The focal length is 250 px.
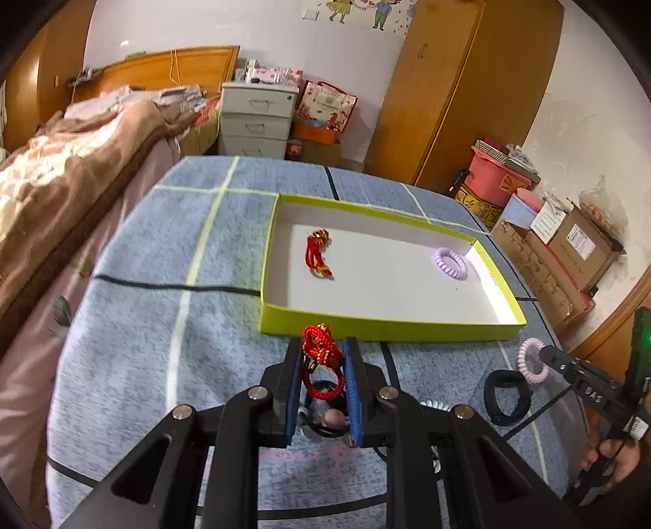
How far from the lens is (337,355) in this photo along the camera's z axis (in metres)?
0.107

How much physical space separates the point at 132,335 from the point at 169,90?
1.609 meters

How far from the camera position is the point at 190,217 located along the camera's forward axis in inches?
9.46

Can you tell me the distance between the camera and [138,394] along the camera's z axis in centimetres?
11.5

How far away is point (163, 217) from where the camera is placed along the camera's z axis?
23.1 centimetres

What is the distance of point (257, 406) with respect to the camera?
0.224 ft

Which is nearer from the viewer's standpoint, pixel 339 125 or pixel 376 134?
pixel 339 125

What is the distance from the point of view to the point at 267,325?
0.165 meters

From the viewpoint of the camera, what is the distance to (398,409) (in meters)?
0.066

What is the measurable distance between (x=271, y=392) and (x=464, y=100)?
1.239 metres

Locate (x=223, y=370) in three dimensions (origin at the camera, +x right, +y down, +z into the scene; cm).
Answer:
(-6.4, 5.9, 14.8)

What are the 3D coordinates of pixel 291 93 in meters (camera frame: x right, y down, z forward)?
(-0.150, -0.931, 0.988)

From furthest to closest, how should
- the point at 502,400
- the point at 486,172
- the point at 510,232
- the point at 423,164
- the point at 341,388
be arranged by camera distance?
the point at 423,164
the point at 486,172
the point at 510,232
the point at 502,400
the point at 341,388

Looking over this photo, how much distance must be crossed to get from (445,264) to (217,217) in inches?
10.62

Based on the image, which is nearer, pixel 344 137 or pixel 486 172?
pixel 486 172

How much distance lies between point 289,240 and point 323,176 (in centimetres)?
18.6

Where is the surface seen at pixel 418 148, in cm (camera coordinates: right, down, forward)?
(46.4, -63.0, 101.6)

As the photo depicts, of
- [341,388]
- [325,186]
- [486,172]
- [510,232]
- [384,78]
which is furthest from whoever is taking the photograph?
[384,78]

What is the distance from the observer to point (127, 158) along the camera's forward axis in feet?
1.406

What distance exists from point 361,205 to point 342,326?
22.6 centimetres

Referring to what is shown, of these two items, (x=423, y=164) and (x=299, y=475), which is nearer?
(x=299, y=475)

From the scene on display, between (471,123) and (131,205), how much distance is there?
1305 mm

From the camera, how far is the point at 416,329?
17.8 centimetres
